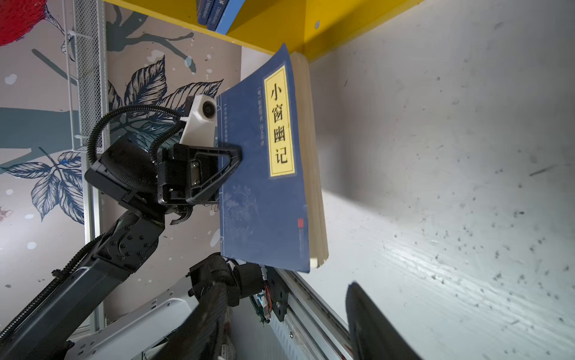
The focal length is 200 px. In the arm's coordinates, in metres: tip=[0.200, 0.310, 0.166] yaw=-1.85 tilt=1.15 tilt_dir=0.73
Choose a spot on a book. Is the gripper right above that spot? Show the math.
Book: pixel (272, 221)
Spot straight below the gripper: (445, 245)
Gap right in the image ≈ -0.090 m
Gap up in the image ≈ 0.015 m
Image right, in the arm's axes = (cos(yaw), sin(yaw)) = (cos(-1.85), sin(-1.85)) = (-0.276, -0.961)
Image up, in the arm's axes = (-sin(yaw), cos(yaw)) = (0.961, -0.276)
Move = gap right × image right + gap up × image up = -0.090 × (-0.276, -0.961) + 0.015 × (0.961, -0.276) = (0.039, 0.082) m
Target = tip + move = (0.200, 0.310) + (0.039, 0.082) = (0.239, 0.392) m
Distance to move = √(0.039² + 0.082²) = 0.091 m
Lined up (within 0.02 m)? 0.091 ≥ 0.02, so no
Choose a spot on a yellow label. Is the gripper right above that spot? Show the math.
Yellow label: pixel (282, 166)
Spot straight below the gripper: (445, 245)
Gap right in the image ≈ -0.079 m
Gap up in the image ≈ 0.063 m
Image right, in the arm's axes = (cos(yaw), sin(yaw)) = (cos(-1.85), sin(-1.85)) = (-0.276, -0.961)
Image up, in the arm's axes = (-sin(yaw), cos(yaw)) = (0.961, -0.276)
Move = gap right × image right + gap up × image up = -0.079 × (-0.276, -0.961) + 0.063 × (0.961, -0.276) = (0.082, 0.059) m
Target = tip + move = (0.200, 0.310) + (0.082, 0.059) = (0.282, 0.369) m
Distance to move = √(0.082² + 0.059²) = 0.101 m
Lined up (within 0.02 m)? 0.101 ≥ 0.02, so no
